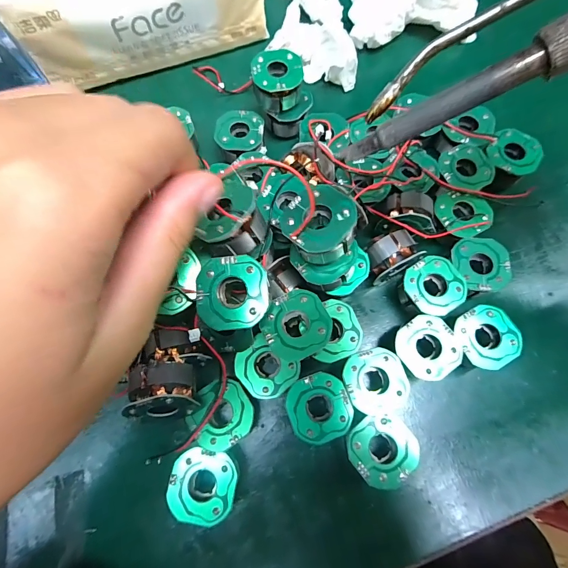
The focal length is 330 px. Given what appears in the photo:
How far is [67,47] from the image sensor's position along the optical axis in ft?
0.696

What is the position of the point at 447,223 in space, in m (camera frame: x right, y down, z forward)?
(0.092, -0.034, 0.187)

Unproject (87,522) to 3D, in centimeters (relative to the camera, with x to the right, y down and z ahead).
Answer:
(-9.8, 11.9, 16.7)

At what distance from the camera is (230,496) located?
14.9 centimetres

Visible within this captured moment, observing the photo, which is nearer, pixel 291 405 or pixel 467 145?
pixel 291 405

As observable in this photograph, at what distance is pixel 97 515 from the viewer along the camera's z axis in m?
0.168

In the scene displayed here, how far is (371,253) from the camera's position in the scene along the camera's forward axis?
7.14 inches

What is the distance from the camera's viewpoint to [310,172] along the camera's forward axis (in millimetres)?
189

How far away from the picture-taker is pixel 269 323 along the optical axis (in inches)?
5.99

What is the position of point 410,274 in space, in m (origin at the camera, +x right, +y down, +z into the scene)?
(0.067, -0.005, 0.178)

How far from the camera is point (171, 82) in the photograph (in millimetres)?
248

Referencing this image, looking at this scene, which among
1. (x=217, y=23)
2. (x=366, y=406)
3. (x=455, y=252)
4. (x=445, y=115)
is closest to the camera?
(x=445, y=115)

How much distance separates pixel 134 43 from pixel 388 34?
7.02 inches

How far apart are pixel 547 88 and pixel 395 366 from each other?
0.235m

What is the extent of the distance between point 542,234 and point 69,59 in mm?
324

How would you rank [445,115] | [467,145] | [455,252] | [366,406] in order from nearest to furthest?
1. [445,115]
2. [366,406]
3. [455,252]
4. [467,145]

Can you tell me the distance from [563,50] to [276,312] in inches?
4.84

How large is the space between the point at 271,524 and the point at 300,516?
1.5 centimetres

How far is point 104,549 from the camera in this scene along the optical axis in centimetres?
16.3

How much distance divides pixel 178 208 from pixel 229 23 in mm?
215

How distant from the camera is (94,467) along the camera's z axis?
175 millimetres

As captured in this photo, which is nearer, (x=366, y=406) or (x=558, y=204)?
(x=366, y=406)

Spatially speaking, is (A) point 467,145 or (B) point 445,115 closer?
(B) point 445,115
